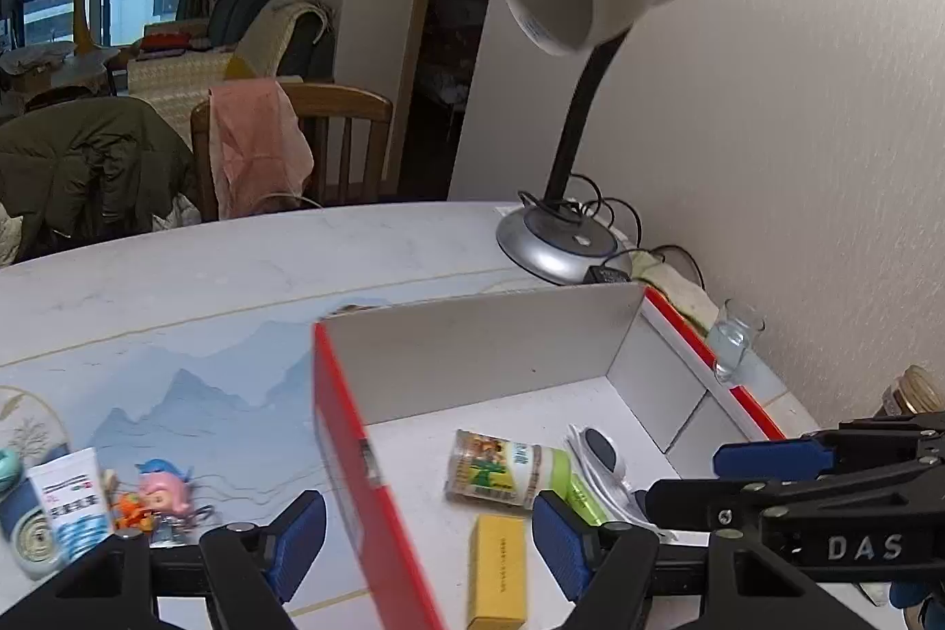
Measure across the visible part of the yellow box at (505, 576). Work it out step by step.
Physical span ≈ 3.5 cm
Opposite edges: (467, 576), (527, 576)
Apparent span = 527 − 467 = 60 px
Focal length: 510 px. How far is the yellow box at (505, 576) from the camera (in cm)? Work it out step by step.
Distance = focal length × physical span ÷ apparent span = 510 × 3.5 ÷ 60 = 29.8 cm
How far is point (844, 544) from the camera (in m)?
0.098
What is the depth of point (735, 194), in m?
0.587
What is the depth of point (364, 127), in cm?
110.3
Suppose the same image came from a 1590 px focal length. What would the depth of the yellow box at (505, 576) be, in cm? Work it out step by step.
Distance = focal length × physical span ÷ apparent span = 1590 × 3.5 ÷ 60 = 92.8 cm
